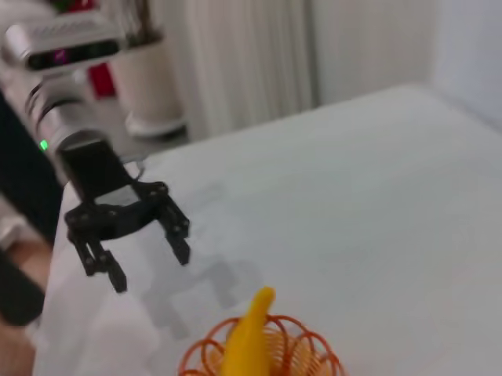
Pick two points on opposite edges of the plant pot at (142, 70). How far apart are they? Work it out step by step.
True span ≈ 46.0 cm
Edges: (135, 48), (159, 134)
Span in pixels = sqrt((159 - 135)^2 + (134 - 48)^2) = 89 px
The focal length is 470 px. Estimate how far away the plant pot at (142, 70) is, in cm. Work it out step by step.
Distance = focal length * true span / span in pixels = 470 * 46.0 / 89 = 242.9 cm
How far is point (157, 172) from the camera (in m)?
0.72
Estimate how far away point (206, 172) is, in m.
0.69
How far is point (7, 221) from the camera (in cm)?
207.1
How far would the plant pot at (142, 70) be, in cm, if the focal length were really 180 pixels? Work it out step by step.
Distance = focal length * true span / span in pixels = 180 * 46.0 / 89 = 93.0 cm
